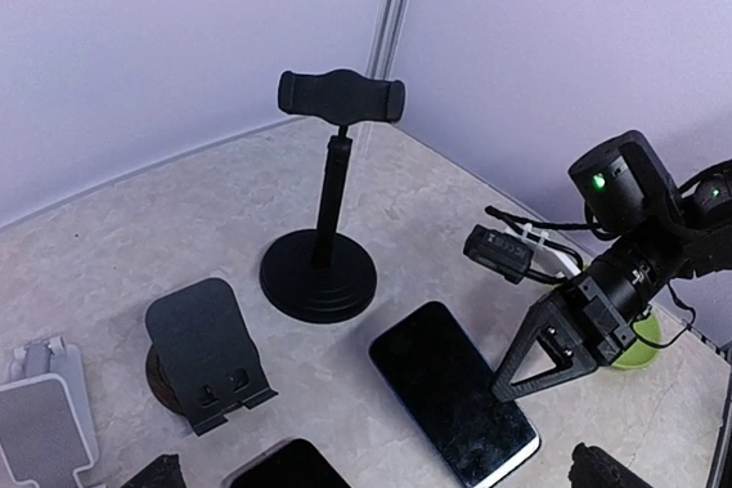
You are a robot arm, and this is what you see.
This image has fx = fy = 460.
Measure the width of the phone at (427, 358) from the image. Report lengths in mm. My estimate is 68 mm.
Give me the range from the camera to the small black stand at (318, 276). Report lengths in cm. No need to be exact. 42 cm, roughly.
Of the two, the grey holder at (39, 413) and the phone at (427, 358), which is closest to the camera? The nearer one is the grey holder.
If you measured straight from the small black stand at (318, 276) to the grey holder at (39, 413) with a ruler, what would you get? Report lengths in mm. My estimate is 267 mm.
